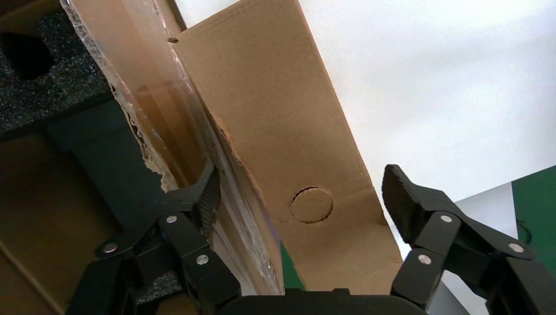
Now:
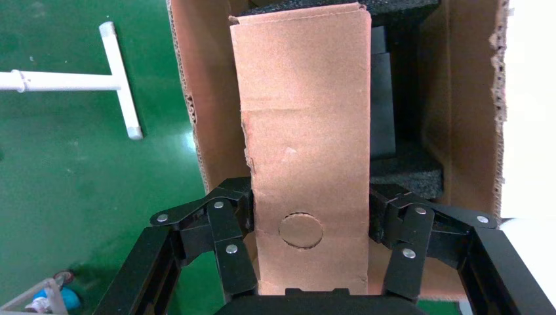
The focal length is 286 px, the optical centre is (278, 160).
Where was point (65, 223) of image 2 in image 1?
out of view
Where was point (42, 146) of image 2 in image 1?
out of view
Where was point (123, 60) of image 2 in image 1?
out of view
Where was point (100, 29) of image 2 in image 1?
out of view
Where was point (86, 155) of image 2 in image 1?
out of view
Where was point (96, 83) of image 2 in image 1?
out of view
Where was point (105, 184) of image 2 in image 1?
out of view
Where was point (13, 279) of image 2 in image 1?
out of view
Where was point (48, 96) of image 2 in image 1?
out of view
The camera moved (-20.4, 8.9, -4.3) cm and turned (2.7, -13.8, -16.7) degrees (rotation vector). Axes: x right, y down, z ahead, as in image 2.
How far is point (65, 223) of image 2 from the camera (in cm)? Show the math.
In image 1: out of view, so can't triangulate
Estimated depth ≈ 157.5 cm
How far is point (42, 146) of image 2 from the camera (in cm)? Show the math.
In image 1: out of view, so can't triangulate
Estimated depth ≈ 141.6 cm
